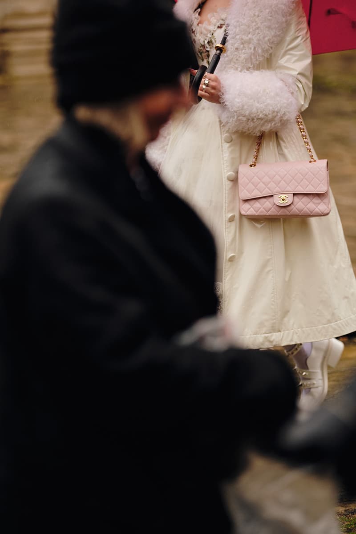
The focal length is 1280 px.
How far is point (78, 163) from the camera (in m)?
2.173
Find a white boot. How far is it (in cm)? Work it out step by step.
Pixel: (318, 372)
Opposite edges: (304, 410), (333, 338)
Span in pixels = √((333 - 304)² + (410 - 338)²) = 78 px
Actual span ≈ 22.6 cm
Depth = focal length × actual span / span in pixels = 1280 × 22.6 / 78 = 370.9 cm
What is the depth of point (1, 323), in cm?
218.2
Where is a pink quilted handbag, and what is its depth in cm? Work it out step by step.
Pixel: (284, 186)
Opposite edges: (238, 192), (328, 181)
Span in pixels = √((328 - 238)² + (192 - 181)²) = 91 px
Actual span ≈ 24.2 cm
Depth = focal length × actual span / span in pixels = 1280 × 24.2 / 91 = 340.4 cm
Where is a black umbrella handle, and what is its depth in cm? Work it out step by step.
Pixel: (208, 69)
Opposite edges: (193, 103), (227, 30)
Span in pixels = √((227 - 193)² + (103 - 30)²) = 81 px
Actual span ≈ 21.5 cm
Depth = focal length × actual span / span in pixels = 1280 × 21.5 / 81 = 339.8 cm
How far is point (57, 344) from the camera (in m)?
2.119
